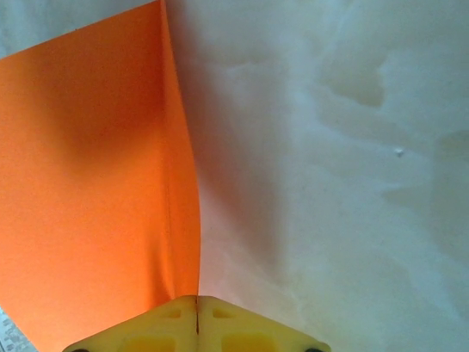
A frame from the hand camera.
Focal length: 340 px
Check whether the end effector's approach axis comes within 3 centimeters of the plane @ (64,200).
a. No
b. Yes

a.

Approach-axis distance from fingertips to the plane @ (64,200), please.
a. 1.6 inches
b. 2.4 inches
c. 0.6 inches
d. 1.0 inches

d.

